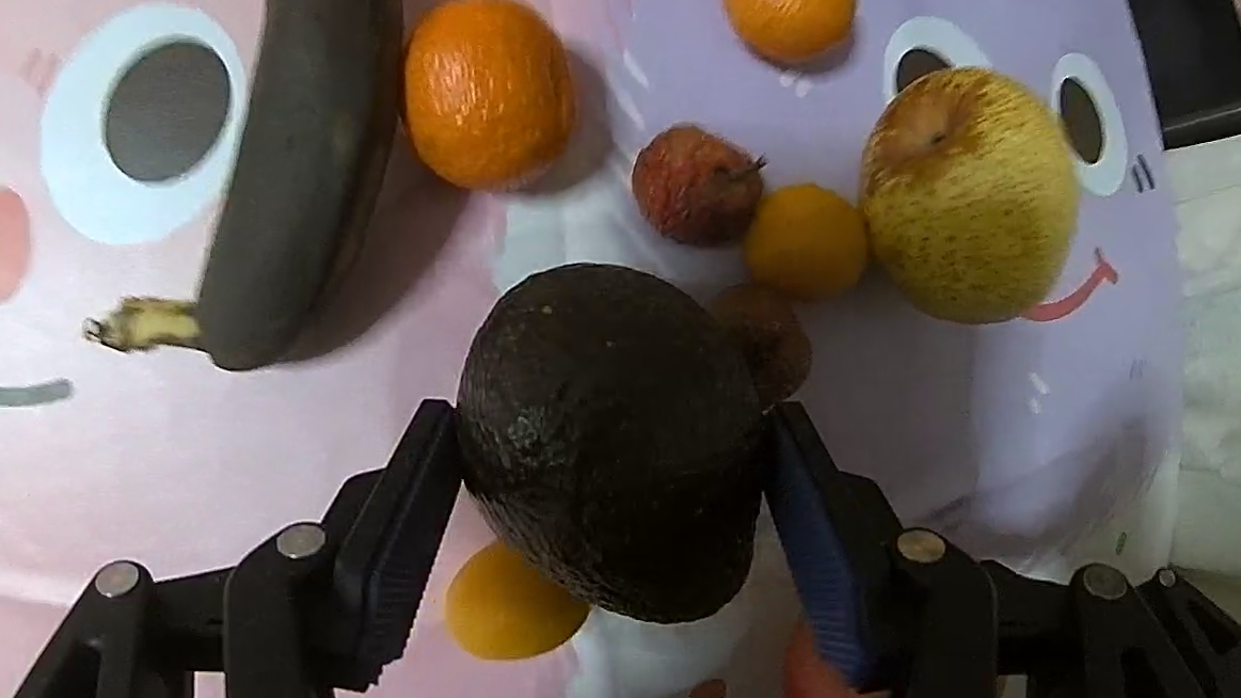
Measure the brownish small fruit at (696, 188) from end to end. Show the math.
Physical size ≈ 3.2 cm
Edges: (636, 159), (753, 217)
Apparent size = √((753 − 636)² + (217 − 159)²) = 131 px
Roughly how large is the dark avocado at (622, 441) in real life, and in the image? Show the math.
Physical size ≈ 5.3 cm
Edges: (460, 415), (766, 465)
Apparent size = √((766 − 460)² + (465 − 415)²) = 310 px
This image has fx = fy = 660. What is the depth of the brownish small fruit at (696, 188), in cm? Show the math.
Distance = focal length × physical size / apparent size = 660 × 3.2 / 131 = 16.1 cm
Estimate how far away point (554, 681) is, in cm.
15.8
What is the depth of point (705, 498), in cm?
9.9
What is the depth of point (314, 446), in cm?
14.9
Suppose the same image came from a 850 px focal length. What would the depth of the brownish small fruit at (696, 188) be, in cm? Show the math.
Distance = focal length × physical size / apparent size = 850 × 3.2 / 131 = 20.8 cm
